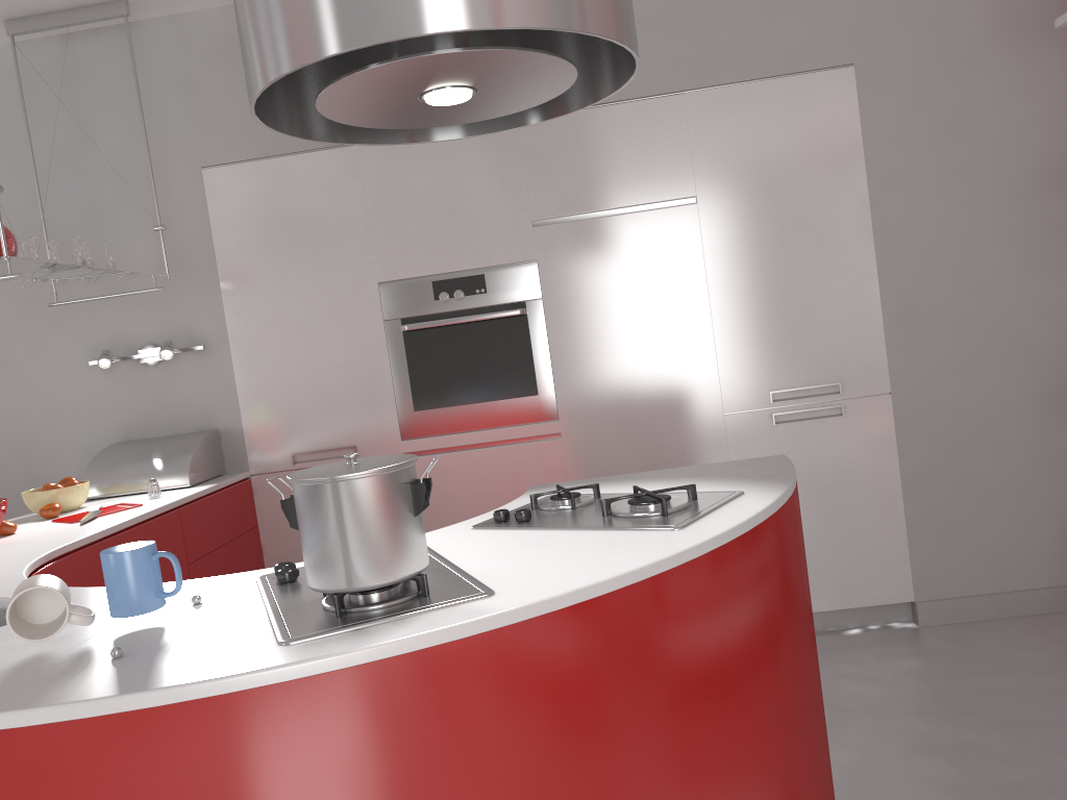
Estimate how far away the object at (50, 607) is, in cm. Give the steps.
Edge pixels: (6, 613), (94, 614)
True span ≈ 13.0 cm
Span in the image = √((94 − 6)² + (614 − 613)²) = 88 px
Focal length ≈ 920 px
Depth = focal length × true span ÷ span in the image = 920 × 13.0 ÷ 88 = 135.9 cm
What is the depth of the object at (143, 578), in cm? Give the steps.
Edge pixels: (105, 584), (181, 570)
True span ≈ 12.0 cm
Span in the image = √((181 − 105)² + (584 − 570)²) = 77 px
Depth = focal length × true span ÷ span in the image = 920 × 12.0 ÷ 77 = 143.4 cm
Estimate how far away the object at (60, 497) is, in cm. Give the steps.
Edge pixels: (22, 498), (89, 489)
True span ≈ 22.4 cm
Span in the image = √((89 − 22)² + (498 − 489)²) = 68 px
Depth = focal length × true span ÷ span in the image = 920 × 22.4 ÷ 68 = 303.1 cm
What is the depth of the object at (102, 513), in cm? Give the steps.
Edge pixels: (57, 522), (135, 503)
True span ≈ 24.8 cm
Span in the image = √((135 − 57)² + (522 − 503)²) = 80 px
Depth = focal length × true span ÷ span in the image = 920 × 24.8 ÷ 80 = 285.2 cm
